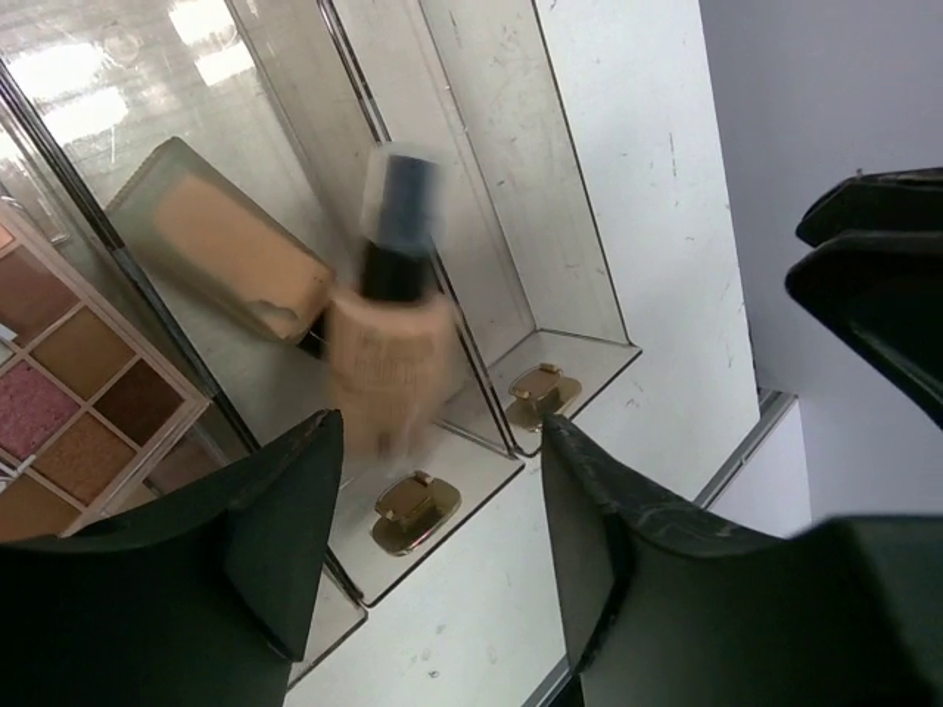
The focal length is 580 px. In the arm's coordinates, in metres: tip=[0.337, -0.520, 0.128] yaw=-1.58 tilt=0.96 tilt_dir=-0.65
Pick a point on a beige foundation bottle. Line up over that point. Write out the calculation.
Beige foundation bottle: at (391, 330)
Going straight down, the gripper lands at: (336, 387)
Offset right in the image ~ 0.007 m
Offset up in the image ~ 0.021 m
Image right, in the arm's axes = (cos(yaw), sin(yaw)) = (cos(-1.58), sin(-1.58)) = (-0.009, -1.000)
Image up, in the arm's axes = (-sin(yaw), cos(yaw)) = (1.000, -0.009)
Move = offset right * image right + offset up * image up = 0.007 * (-0.009, -1.000) + 0.021 * (1.000, -0.009) = (0.021, -0.007) m
Goal = tip + move = (0.337, -0.520) + (0.021, -0.007) = (0.358, -0.527) m
Distance to move = sqrt(0.021**2 + (-0.007)**2) = 0.022 m
Lined up to begin with (within 0.02 m)? 0.022 >= 0.02, so no
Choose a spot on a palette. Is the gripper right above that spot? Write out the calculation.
Palette: at (96, 405)
Going straight down, the gripper lands at: (336, 387)
Offset right in the image ~ -0.069 m
Offset up in the image ~ 0.005 m, ignoring height (the point only appears below the landing spot because of the viewpoint)
Image right, in the arm's axes = (cos(yaw), sin(yaw)) = (cos(-1.58), sin(-1.58)) = (-0.009, -1.000)
Image up, in the arm's axes = (-sin(yaw), cos(yaw)) = (1.000, -0.009)
Move = offset right * image right + offset up * image up = -0.069 * (-0.009, -1.000) + 0.005 * (1.000, -0.009) = (0.006, 0.069) m
Goal = tip + move = (0.337, -0.520) + (0.006, 0.069) = (0.343, -0.451) m
Distance to move = sqrt(0.006**2 + 0.069**2) = 0.069 m
Lined up (within 0.02 m)? 0.069 >= 0.02, so no
